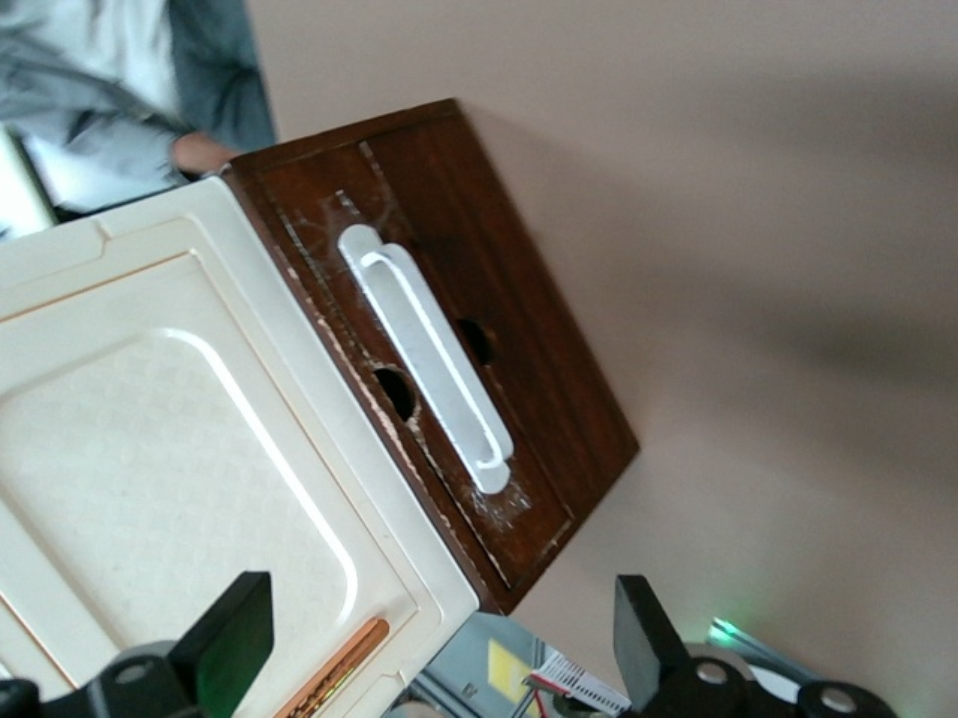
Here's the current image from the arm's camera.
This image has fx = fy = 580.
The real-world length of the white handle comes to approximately 204 mm.
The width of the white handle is 37 mm.
